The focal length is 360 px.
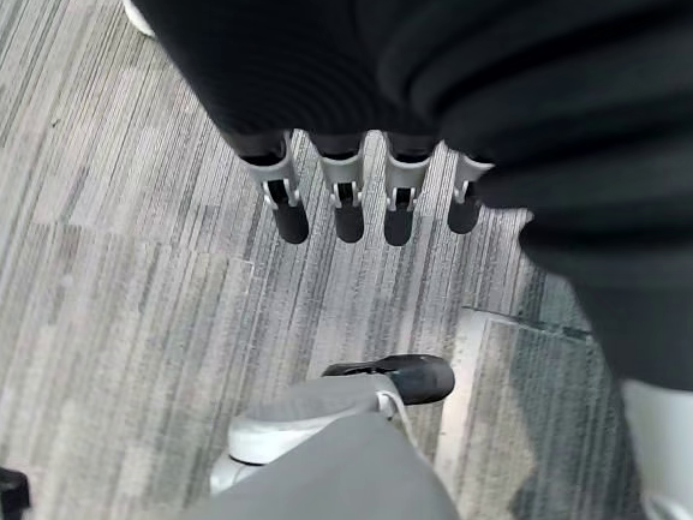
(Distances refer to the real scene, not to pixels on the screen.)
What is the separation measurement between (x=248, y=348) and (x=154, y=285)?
189 millimetres

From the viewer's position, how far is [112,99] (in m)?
0.676

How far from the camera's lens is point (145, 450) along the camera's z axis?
0.554 meters

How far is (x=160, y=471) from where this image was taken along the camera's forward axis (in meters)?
0.546

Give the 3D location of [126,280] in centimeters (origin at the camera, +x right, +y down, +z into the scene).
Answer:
(-35.5, 3.4, 60.9)

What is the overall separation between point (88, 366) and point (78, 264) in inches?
6.62

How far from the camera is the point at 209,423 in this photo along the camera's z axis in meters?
0.547

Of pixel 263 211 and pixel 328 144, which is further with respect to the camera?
pixel 263 211

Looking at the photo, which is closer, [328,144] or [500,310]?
[328,144]

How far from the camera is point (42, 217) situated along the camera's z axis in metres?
0.655

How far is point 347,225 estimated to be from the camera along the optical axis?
183 millimetres

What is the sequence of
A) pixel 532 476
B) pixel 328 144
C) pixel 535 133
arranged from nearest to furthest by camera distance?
pixel 535 133 < pixel 328 144 < pixel 532 476

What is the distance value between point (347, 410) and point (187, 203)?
50.7cm

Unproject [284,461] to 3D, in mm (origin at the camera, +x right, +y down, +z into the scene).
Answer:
(-30, 96, 172)

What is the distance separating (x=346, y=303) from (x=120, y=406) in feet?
1.257

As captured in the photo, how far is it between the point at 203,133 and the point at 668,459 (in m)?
0.691

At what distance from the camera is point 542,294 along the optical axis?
50.8 centimetres

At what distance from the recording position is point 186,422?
55.3 centimetres

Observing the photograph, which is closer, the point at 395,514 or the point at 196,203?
the point at 395,514

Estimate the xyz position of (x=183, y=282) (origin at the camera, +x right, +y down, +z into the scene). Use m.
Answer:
(-0.260, 0.037, 0.595)

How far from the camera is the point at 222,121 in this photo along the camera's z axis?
90 mm

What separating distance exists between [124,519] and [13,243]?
1.611 ft

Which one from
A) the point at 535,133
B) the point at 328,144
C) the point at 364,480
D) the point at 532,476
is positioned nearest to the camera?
the point at 535,133
